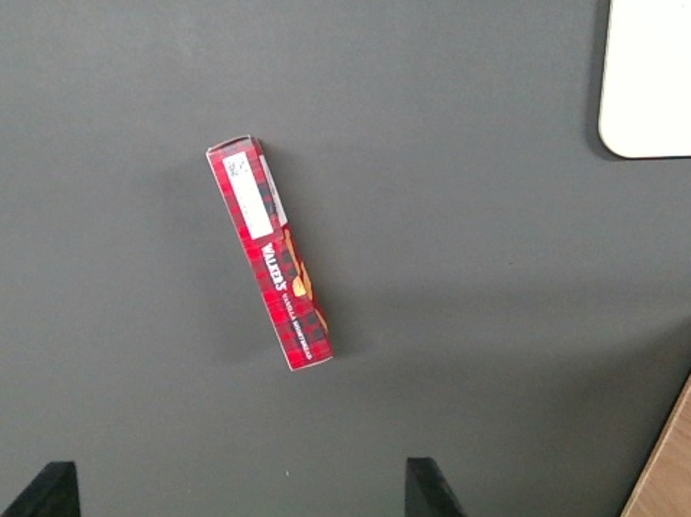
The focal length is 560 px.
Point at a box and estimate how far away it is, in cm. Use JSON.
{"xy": [269, 253], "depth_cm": 48.9}
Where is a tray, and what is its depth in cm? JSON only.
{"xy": [674, 52], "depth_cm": 52.4}
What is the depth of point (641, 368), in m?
0.603
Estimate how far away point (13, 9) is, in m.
0.550
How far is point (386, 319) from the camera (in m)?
0.607
